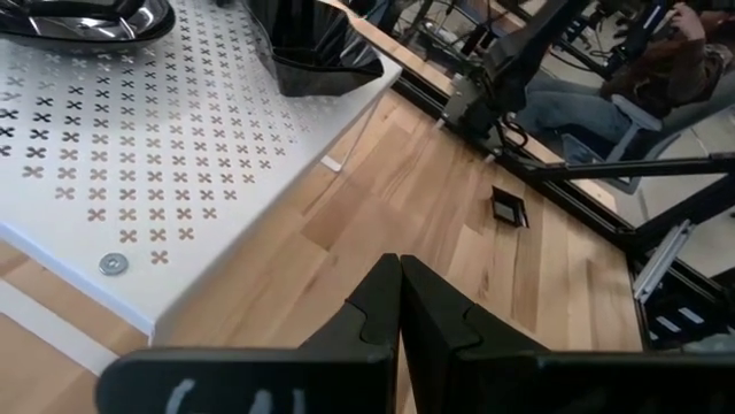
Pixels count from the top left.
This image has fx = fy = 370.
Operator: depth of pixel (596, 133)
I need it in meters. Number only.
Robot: 1.804
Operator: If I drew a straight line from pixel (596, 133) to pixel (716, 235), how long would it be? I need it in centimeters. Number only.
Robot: 187.7
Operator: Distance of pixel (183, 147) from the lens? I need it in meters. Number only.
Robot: 0.200
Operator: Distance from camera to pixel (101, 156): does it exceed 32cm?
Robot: no
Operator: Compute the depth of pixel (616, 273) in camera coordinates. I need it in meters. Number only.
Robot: 0.627
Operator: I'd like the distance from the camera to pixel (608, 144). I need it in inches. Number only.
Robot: 70.9
